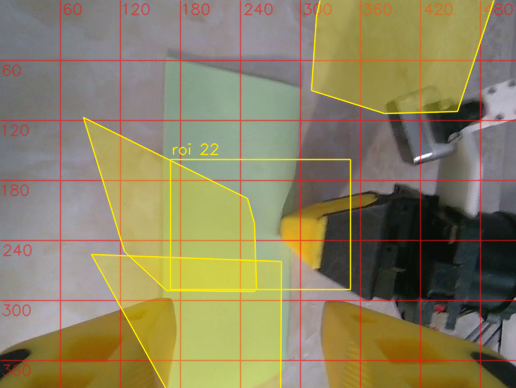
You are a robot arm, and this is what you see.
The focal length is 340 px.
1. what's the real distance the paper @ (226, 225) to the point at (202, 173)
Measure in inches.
1.4 in.
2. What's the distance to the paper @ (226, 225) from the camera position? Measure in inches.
8.0 in.
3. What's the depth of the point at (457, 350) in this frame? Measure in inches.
2.6 in.
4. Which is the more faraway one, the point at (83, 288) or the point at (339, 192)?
The point at (339, 192).
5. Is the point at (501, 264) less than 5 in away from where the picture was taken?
No.
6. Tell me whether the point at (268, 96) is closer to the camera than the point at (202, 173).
No.
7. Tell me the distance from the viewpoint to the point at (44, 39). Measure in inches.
5.2 in.
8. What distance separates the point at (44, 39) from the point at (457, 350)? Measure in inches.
6.6 in.
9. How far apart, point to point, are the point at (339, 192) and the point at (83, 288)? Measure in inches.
7.8 in.
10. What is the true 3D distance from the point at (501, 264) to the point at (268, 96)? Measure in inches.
6.4 in.
